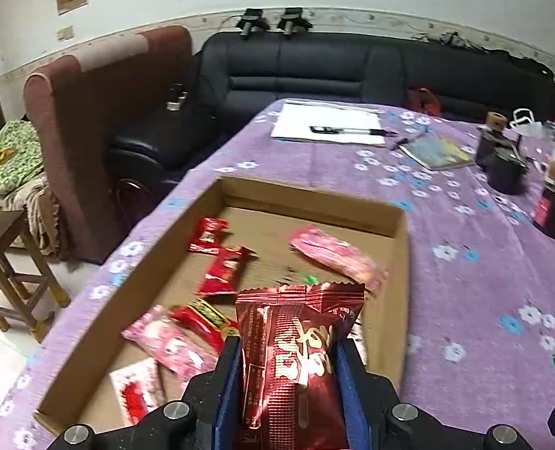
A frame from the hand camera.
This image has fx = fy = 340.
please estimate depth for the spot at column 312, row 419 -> ~9.1 centimetres.
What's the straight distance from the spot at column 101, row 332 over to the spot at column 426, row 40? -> ~175.4 centimetres.
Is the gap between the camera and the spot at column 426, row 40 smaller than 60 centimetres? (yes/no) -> No.
